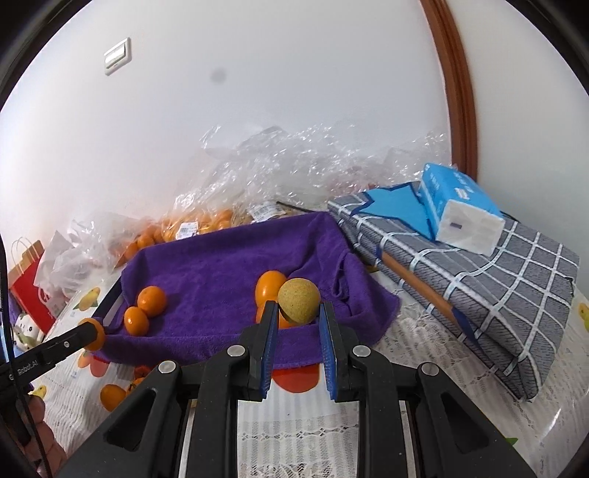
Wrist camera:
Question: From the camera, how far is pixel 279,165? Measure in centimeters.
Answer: 41.7 cm

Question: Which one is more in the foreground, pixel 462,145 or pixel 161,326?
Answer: pixel 161,326

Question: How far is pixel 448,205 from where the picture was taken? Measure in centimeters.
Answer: 20.0 cm

